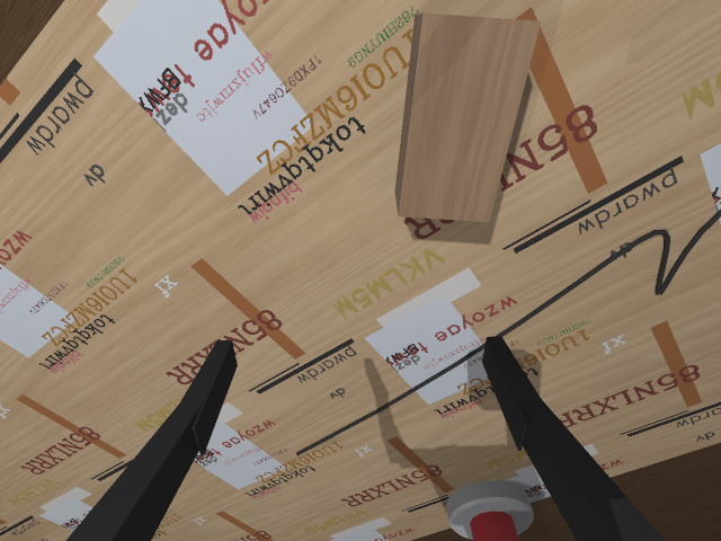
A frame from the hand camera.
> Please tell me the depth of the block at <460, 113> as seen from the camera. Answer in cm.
about 19 cm
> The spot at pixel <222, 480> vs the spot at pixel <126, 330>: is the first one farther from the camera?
yes
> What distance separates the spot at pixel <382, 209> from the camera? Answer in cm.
about 25 cm
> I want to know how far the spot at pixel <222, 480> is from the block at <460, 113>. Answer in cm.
about 43 cm
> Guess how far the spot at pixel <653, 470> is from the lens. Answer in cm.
about 170 cm
